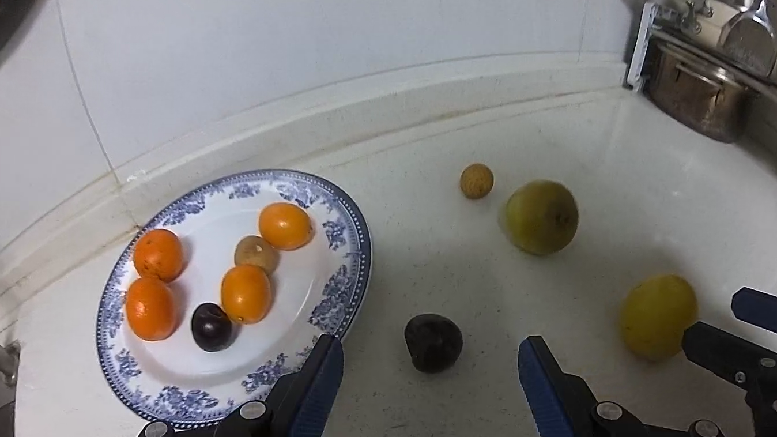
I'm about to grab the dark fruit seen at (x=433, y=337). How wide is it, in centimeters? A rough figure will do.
Approximately 3 cm.
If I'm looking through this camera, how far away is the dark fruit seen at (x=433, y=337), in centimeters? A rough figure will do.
Approximately 16 cm.
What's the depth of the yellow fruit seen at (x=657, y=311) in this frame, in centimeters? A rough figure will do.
Approximately 15 cm.
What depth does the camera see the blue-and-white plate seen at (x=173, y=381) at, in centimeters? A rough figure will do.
Approximately 15 cm.
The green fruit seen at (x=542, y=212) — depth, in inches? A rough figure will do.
Approximately 8 in.
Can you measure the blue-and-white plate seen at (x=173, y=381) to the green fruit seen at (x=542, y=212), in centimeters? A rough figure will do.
Approximately 24 cm.
